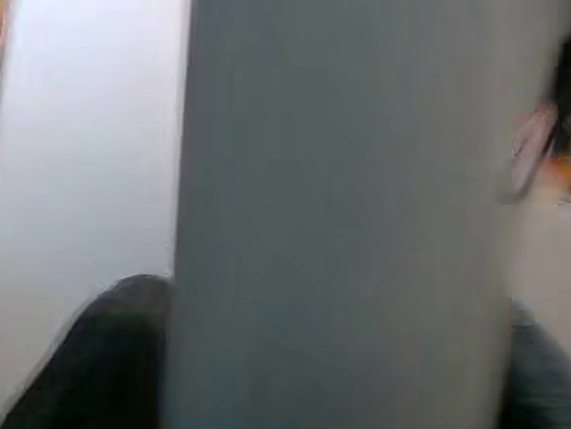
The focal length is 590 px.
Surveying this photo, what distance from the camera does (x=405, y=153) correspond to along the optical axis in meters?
0.055

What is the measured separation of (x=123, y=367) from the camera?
6.4 centimetres

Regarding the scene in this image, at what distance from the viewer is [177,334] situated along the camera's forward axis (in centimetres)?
6.5

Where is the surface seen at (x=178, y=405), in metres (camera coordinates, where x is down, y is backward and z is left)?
(0.021, -0.062, 0.012)

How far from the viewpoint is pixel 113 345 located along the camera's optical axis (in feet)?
0.214

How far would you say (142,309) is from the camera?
71 millimetres

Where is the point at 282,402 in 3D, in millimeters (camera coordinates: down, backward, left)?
(18, -55, 0)

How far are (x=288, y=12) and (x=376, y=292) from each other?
0.028m

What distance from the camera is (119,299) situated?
0.073m

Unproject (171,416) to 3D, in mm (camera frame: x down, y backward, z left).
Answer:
(23, -63, 13)

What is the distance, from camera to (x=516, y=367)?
0.217ft

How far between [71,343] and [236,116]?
0.033 meters

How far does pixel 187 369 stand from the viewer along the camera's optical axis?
61mm

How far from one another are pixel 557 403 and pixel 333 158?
37 millimetres

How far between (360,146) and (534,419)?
0.035m

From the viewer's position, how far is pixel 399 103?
55 millimetres
